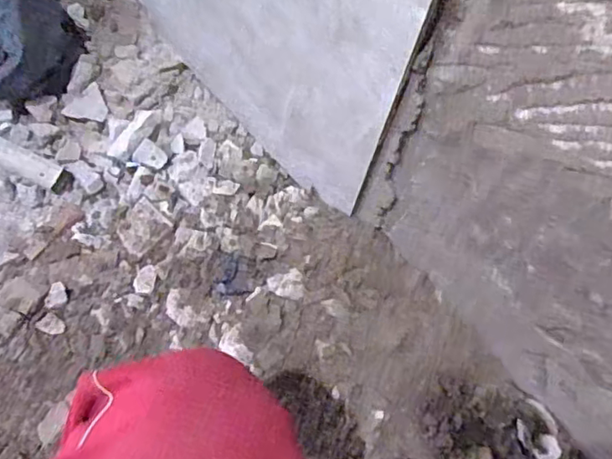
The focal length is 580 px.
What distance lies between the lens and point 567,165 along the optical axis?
414 mm

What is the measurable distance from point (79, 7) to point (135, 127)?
0.923ft

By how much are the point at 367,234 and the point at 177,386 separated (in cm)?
43.1

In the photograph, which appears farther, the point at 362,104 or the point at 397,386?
the point at 397,386

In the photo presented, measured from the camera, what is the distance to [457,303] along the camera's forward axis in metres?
0.67

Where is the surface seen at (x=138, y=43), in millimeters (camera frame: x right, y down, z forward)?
(-272, -302, 899)

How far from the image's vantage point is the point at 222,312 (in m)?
0.71

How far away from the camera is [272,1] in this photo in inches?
22.11

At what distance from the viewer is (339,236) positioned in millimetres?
715

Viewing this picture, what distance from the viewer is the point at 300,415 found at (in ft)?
2.15

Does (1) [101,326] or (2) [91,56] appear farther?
(2) [91,56]

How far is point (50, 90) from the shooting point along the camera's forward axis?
33.23 inches

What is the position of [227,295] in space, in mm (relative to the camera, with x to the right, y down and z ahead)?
(-97, 78, 705)

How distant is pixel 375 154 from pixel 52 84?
543 mm

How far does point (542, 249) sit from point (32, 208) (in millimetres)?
655

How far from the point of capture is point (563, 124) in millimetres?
395

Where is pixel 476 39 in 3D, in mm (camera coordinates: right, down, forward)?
(116, -131, 400)

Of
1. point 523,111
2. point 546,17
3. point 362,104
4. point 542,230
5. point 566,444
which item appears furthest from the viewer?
point 566,444

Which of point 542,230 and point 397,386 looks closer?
point 542,230

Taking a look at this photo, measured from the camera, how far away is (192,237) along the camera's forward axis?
76.8cm

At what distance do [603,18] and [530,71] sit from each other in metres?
0.07

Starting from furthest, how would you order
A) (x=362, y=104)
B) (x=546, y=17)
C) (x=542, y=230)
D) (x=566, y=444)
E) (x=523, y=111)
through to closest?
1. (x=566, y=444)
2. (x=362, y=104)
3. (x=542, y=230)
4. (x=523, y=111)
5. (x=546, y=17)

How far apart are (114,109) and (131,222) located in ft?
0.61
